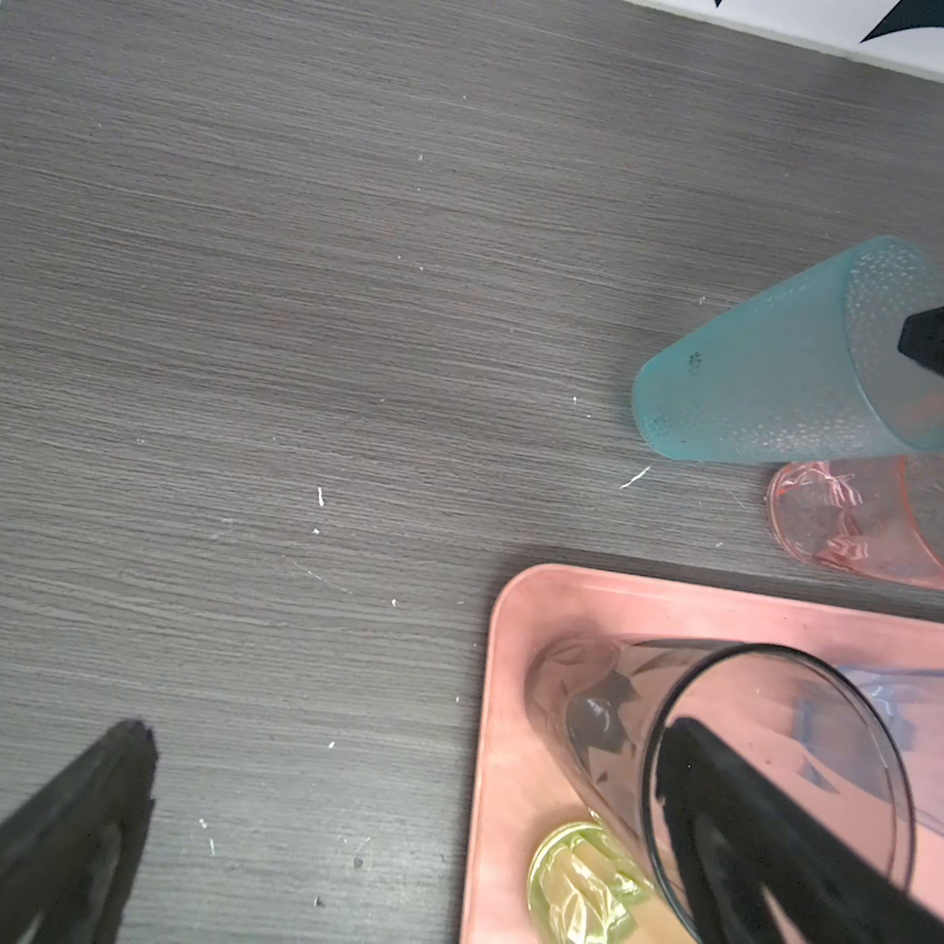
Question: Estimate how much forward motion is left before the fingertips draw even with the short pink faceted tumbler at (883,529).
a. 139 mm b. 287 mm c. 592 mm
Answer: a

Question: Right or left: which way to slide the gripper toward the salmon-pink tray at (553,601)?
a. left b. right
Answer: b

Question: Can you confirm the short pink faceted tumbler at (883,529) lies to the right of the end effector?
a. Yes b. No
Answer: a

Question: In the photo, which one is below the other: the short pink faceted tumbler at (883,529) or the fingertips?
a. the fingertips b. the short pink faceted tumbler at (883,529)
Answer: a

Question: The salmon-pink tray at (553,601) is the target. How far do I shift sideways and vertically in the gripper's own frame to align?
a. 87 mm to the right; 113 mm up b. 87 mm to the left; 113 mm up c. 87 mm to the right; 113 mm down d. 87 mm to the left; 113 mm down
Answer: c

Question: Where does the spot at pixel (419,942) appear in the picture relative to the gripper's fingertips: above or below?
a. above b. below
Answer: b

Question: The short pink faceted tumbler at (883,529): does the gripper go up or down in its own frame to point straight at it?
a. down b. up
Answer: a

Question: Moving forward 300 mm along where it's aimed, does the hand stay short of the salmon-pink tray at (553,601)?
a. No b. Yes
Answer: a

